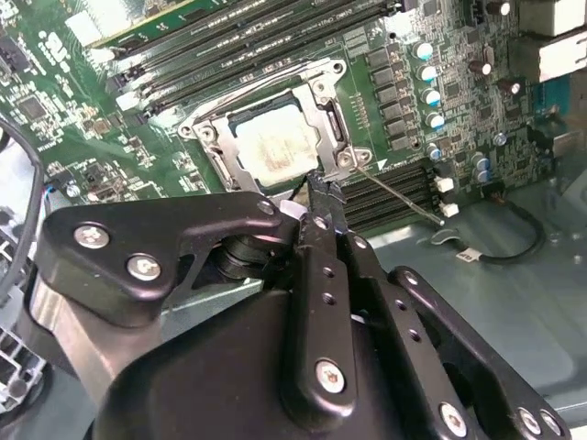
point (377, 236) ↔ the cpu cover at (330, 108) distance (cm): 9.9
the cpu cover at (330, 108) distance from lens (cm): 21.0
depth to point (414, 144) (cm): 22.4
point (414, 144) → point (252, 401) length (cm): 19.9
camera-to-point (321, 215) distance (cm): 13.0
